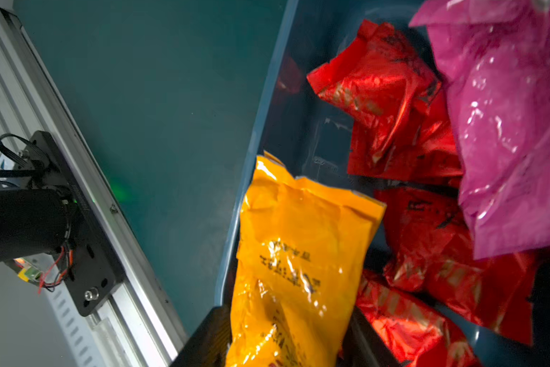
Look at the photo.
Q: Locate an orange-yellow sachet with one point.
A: (294,259)
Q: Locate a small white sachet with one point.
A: I can't answer that: there isn't a small white sachet in the photo.
